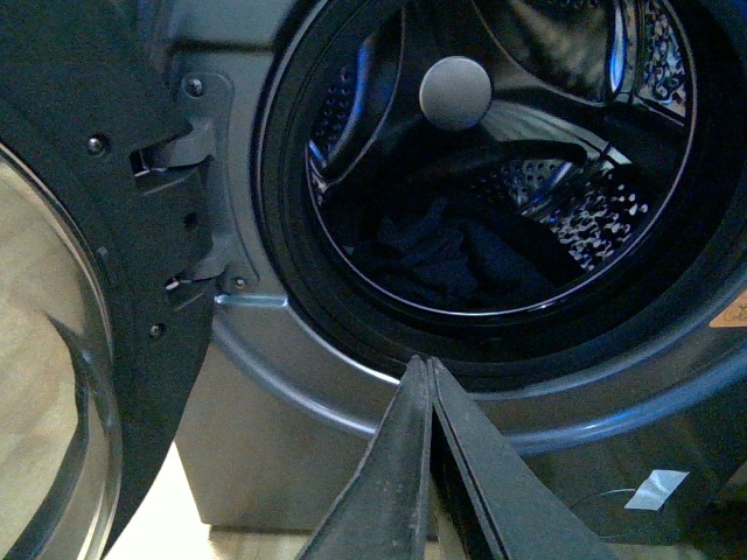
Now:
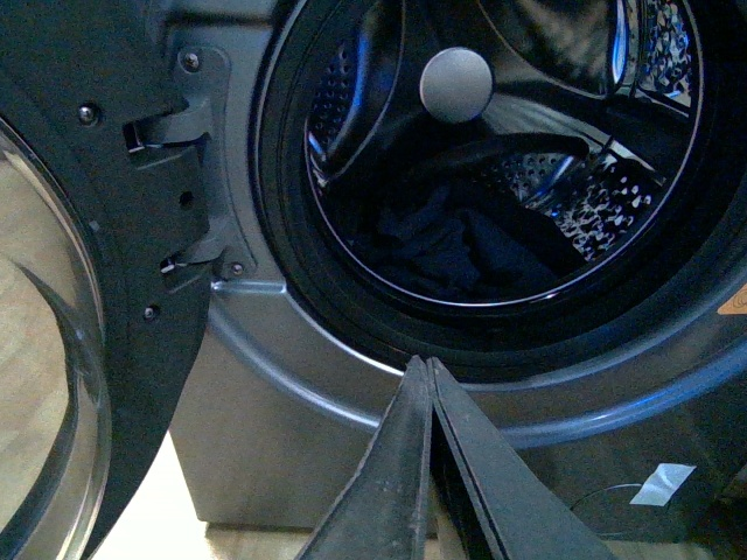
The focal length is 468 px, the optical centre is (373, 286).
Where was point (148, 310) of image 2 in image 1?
[154, 328]
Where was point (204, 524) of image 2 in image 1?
[208, 527]
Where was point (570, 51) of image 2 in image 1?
[567, 59]
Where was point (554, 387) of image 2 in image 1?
[551, 397]
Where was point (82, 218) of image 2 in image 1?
[91, 246]
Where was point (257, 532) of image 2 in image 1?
[259, 535]
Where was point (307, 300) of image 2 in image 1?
[307, 312]
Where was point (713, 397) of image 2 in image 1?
[706, 406]
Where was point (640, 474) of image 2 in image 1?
[634, 479]
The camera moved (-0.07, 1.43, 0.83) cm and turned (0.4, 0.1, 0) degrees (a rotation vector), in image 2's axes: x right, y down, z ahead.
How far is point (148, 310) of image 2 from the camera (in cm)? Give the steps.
Match in image 1: (154, 328)
Lens distortion: small
With the camera's turn undone = (154, 328) rotated by (-0.4, -0.1, 0) degrees = (153, 331)
Parallax in y = 331 - 310 = 21 px
Pixels from centre = 331 - 286 = 45 px
Depth = (focal length × move down - pixels from centre × move ahead) / parallax = (468 × 1.43 - 45 × 0.83) / 21 = (669.24 - 37.35) / 21 = 631.89 / 21 = 30.1 cm
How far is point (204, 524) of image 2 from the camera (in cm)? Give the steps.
Match in image 1: (208, 527)
Lens distortion: small
With the camera's turn undone = (208, 527) rotated by (-0.4, -0.1, 0) degrees = (206, 531)
Parallax in y = 531 - 524 = 7 px, too small to triangulate
Depth ≈ 62.0 cm
